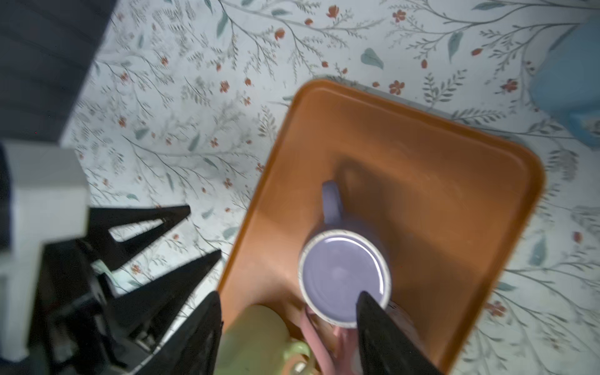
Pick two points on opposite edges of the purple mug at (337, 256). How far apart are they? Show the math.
True size: about 7.3 cm
Endpoints: (299, 281), (373, 233)
Size in pixels = sqrt((373 - 299)^2 + (281 - 233)^2) = 88 px
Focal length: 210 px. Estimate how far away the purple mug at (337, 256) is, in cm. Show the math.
Depth = focal length * true size / size in pixels = 210 * 7.3 / 88 = 17.4 cm
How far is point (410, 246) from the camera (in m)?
0.234
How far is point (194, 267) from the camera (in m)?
0.154
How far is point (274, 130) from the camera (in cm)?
29.0
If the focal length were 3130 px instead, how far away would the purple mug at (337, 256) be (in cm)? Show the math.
Depth = focal length * true size / size in pixels = 3130 * 7.3 / 88 = 259.6 cm
